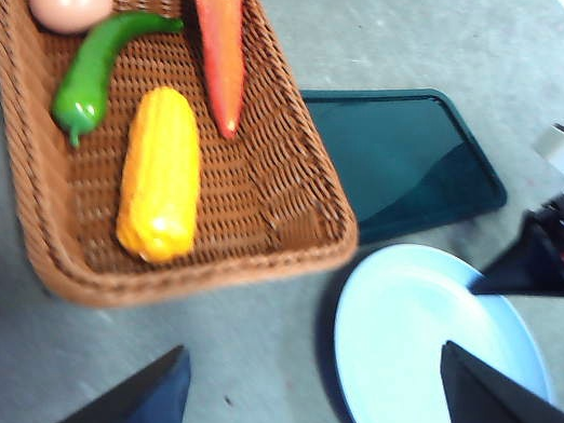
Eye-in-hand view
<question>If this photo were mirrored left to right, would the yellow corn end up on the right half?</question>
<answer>yes</answer>
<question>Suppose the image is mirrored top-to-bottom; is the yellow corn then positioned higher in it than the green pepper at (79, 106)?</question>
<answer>yes</answer>
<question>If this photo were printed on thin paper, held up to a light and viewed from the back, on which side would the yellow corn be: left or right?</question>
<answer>right</answer>
